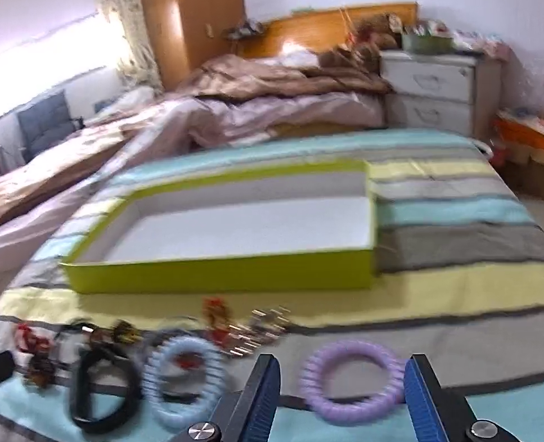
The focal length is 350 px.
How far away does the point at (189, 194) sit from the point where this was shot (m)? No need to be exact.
Approximately 0.39 meters.
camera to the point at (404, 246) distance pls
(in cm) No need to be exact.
Around 25 centimeters.
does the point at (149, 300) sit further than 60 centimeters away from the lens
no
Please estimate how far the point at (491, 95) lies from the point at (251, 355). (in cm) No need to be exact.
About 145 centimeters, straight-line.
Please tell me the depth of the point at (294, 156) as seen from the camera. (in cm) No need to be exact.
47 centimeters or so.
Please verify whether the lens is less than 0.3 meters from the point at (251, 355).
yes
